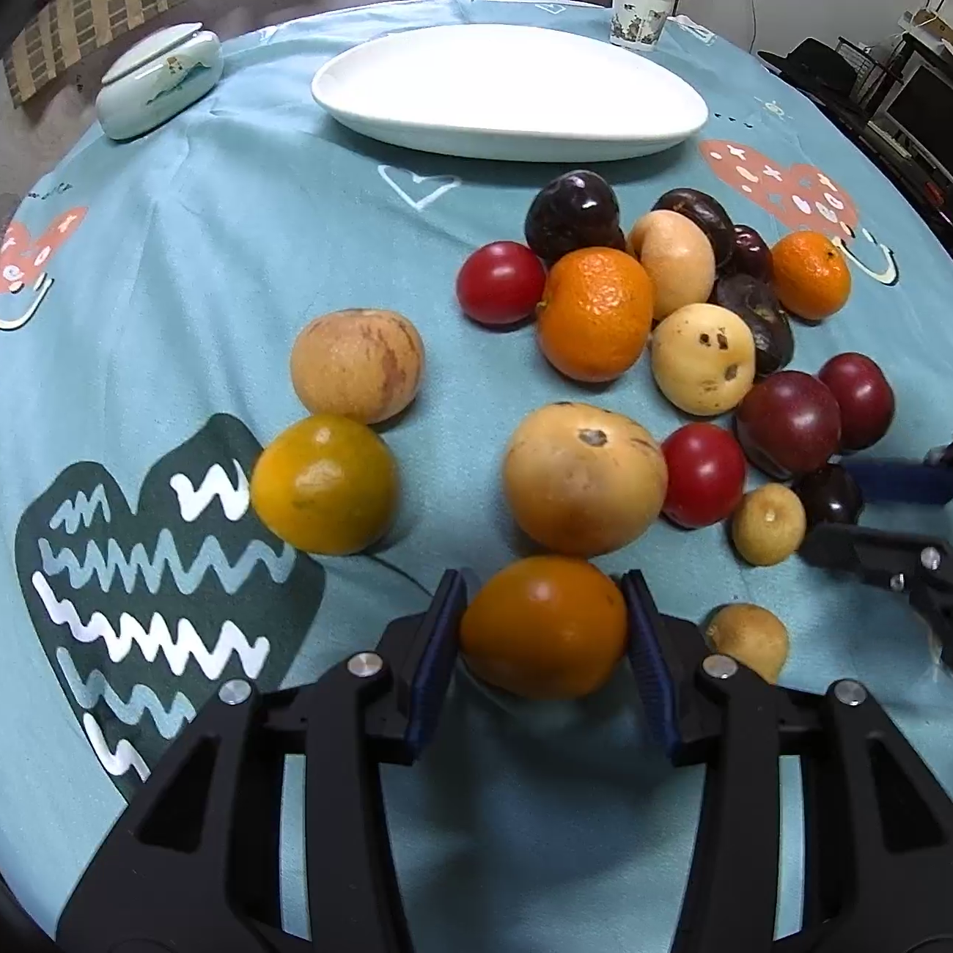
With respect to the white plate @ (481, 91), does the orange @ (596, 312) appear down or up in the frame? down
Is the orange @ (596, 312) narrow enough for a parallel gripper with a 0.017 m stroke? no
To reach the orange @ (596, 312), which is stationary, would the white plate @ (481, 91) move closer to the camera or farther from the camera? closer
